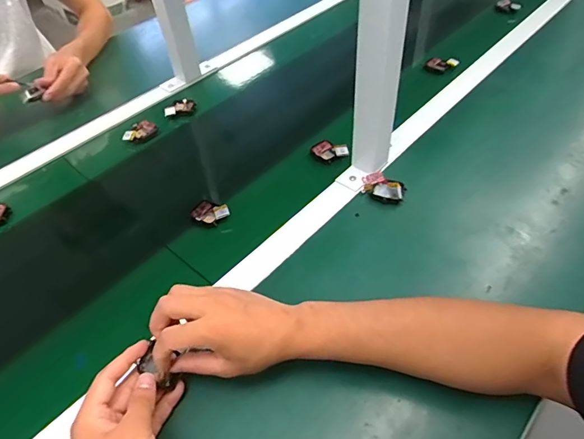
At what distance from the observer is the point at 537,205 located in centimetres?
55.0

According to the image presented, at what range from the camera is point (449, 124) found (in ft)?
2.18

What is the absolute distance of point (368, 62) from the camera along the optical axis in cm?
49.2

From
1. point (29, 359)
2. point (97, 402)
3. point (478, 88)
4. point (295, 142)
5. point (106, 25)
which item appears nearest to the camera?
point (97, 402)

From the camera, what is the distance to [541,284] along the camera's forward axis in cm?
47.6

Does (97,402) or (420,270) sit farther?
(420,270)

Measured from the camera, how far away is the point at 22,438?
475 mm

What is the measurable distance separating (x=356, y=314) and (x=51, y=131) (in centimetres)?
70.7

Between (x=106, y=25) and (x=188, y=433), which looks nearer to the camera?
(x=188, y=433)

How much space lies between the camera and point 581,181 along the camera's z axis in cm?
56.6

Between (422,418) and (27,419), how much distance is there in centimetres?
44.0

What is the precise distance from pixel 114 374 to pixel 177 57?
1.939 ft

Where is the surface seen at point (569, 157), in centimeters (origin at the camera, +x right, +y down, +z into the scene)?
(39.6, -8.9, 60.1)

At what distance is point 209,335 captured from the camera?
0.36 meters

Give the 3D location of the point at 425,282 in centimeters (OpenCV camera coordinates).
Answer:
(16.0, 7.6, 50.5)

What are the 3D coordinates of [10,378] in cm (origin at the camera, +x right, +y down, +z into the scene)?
(-32.9, 18.6, 49.3)

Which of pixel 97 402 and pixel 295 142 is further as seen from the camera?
pixel 295 142

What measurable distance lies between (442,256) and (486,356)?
178 millimetres

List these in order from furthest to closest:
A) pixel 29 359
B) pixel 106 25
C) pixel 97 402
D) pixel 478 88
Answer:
pixel 106 25, pixel 478 88, pixel 29 359, pixel 97 402

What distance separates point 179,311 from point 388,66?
1.162ft

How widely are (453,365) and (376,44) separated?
34.3 centimetres

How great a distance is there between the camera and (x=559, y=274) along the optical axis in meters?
0.48

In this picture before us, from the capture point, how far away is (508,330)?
35.7 centimetres
